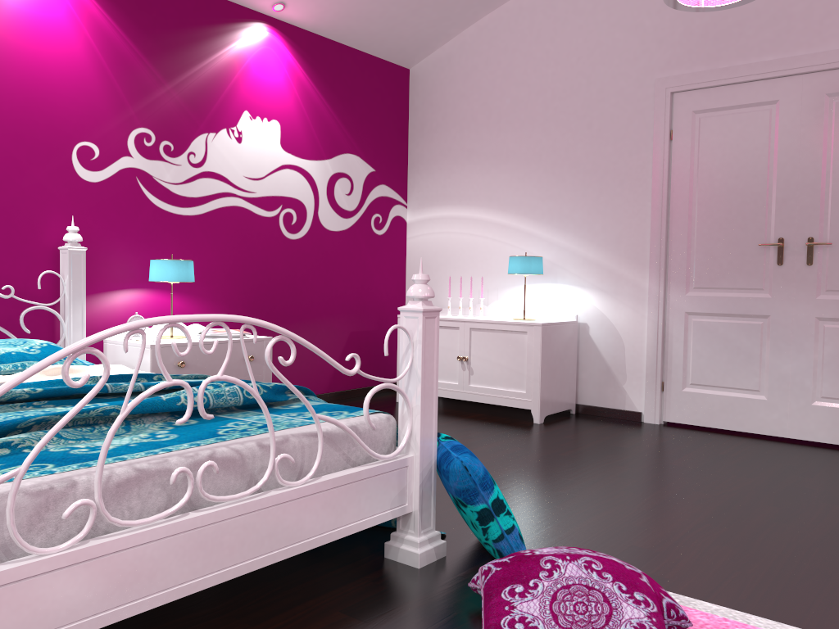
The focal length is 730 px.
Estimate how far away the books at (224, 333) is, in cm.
399.1
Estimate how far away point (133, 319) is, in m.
3.673
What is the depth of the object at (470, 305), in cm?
502.7
